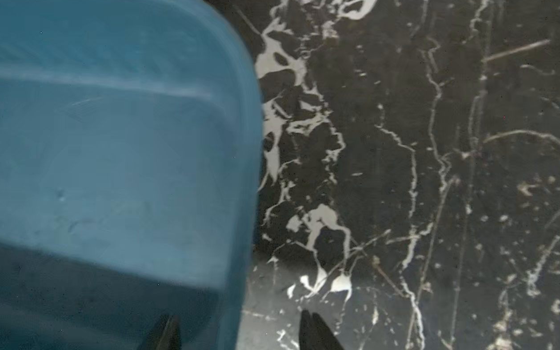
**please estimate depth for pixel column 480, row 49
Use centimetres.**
about 16.0 cm

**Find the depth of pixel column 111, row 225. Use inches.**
about 6.3 in

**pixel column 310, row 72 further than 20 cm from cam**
no

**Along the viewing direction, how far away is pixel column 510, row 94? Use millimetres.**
about 158 mm

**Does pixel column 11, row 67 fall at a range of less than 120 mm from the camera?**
no

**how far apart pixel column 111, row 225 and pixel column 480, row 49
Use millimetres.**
about 213 mm

